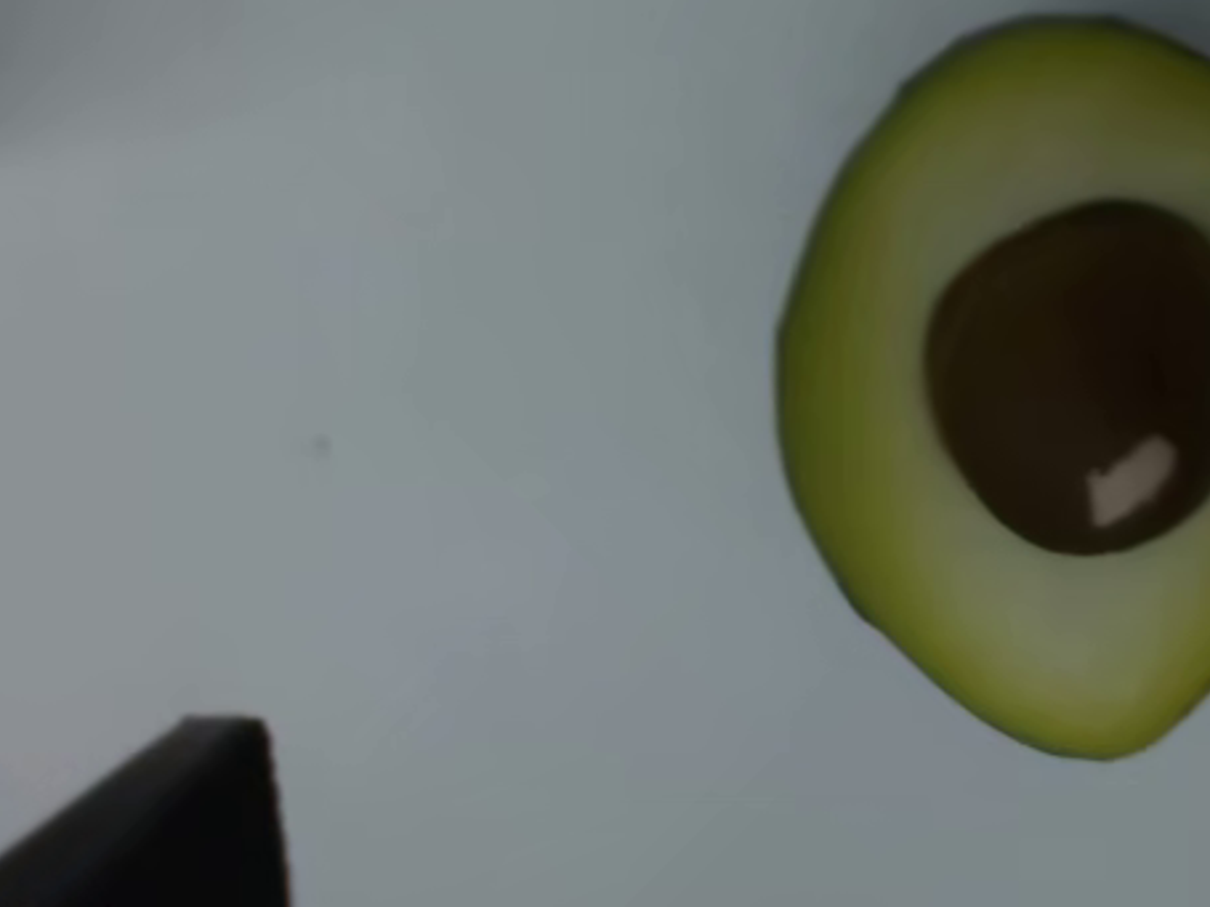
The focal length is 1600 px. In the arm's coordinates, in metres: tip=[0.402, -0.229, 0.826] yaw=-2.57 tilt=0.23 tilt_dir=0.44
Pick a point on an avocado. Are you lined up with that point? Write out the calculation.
Avocado: at (1081, 344)
Spot straight below the gripper: (955, 464)
Error right in the picture ≈ 0.012 m
Error up in the picture ≈ 0.014 m
Picture right, in the arm's axes = (cos(yaw), sin(yaw)) = (cos(-2.57), sin(-2.57)) = (-0.841, -0.541)
Picture up, in the arm's axes = (-sin(yaw), cos(yaw)) = (0.541, -0.841)
Move = error right * picture right + error up * picture up = 0.012 * (-0.841, -0.541) + 0.014 * (0.541, -0.841) = (-0.003, -0.018) m
Goal = tip + move = (0.402, -0.229) + (-0.003, -0.018) = (0.399, -0.247) m
Distance to move = sqrt((-0.003)^2 + (-0.018)^2) = 0.018 m
Lined up (within 0.02 m)? 0.018 < 0.02, so yes
